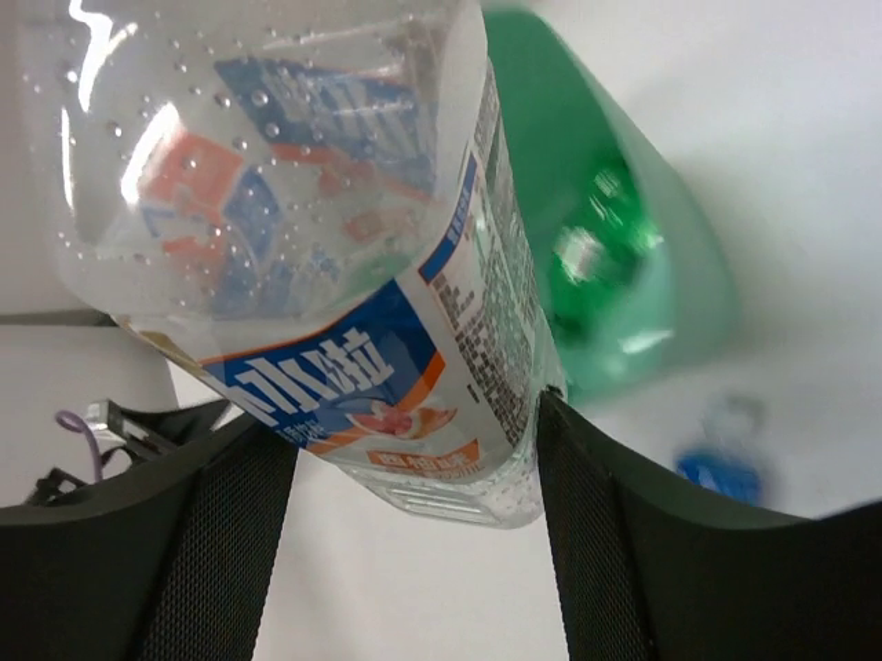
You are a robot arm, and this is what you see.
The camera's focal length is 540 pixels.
Input: how far forward along the gripper's axis is the green bottle at (576, 271) relative to the finger tips
Roughly is fine.
Output: 9 inches
Input: How far left or right of the fingertips is the green bottle at (576, 271)? Roughly is fine.
Output: right by 4 inches
